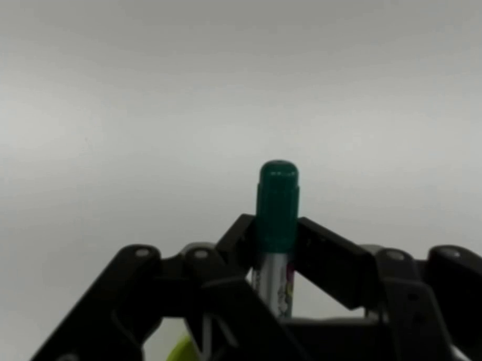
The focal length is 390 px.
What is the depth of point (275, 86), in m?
0.313
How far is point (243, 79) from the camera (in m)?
0.316
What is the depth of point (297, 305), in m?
0.294
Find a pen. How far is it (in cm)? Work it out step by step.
Position in the image: (277, 187)
Opposite edges: (256, 237), (295, 239)
Size in the image = √((295 - 256)² + (239 - 237)²) = 39 px
Real size ≈ 1.5 cm
Distance from the camera = focal length · real size / size in the image = 390 · 1.5 / 39 = 15.0 cm
